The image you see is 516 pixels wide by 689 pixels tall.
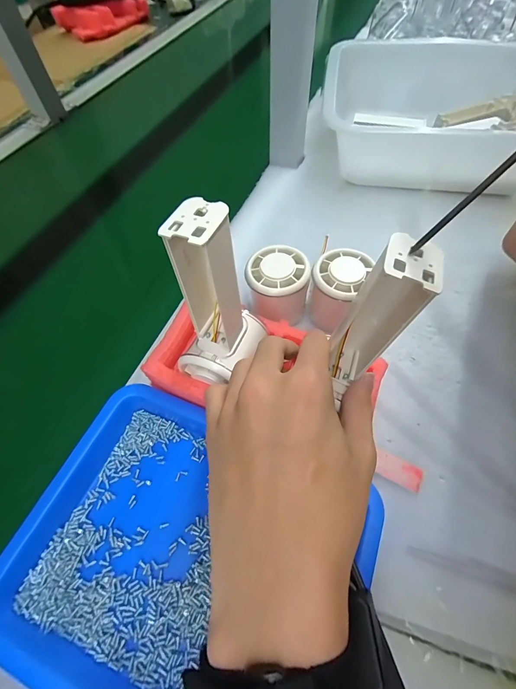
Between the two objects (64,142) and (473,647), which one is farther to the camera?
(64,142)

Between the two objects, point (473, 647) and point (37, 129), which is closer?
point (473, 647)

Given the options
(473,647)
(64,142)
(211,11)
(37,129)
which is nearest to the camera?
(473,647)

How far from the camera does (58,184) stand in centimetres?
63.1

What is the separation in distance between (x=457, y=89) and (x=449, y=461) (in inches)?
21.56

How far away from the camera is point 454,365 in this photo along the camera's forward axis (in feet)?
0.973

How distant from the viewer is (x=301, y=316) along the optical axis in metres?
0.332

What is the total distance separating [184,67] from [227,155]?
36.8 centimetres

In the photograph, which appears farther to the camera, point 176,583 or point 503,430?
point 503,430

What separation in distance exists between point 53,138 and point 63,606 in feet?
2.351

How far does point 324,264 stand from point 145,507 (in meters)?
0.247

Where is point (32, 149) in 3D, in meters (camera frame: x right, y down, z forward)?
(-0.412, -0.355, 0.585)

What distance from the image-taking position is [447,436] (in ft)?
0.863

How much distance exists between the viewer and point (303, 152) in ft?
1.555

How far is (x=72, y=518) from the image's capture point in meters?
0.233

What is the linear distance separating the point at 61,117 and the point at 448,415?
740mm

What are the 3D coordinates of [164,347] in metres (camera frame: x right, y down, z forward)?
(-0.076, 0.003, 0.262)

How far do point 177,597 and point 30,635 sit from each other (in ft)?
0.284

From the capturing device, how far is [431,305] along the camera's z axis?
0.330 meters

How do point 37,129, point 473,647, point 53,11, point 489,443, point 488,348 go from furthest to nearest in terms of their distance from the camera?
point 53,11 > point 37,129 > point 488,348 > point 489,443 > point 473,647

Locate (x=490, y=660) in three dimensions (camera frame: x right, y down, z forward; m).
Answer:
(0.141, 0.192, 0.195)

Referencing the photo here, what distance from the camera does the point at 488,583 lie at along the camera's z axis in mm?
215

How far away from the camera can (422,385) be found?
0.288 meters
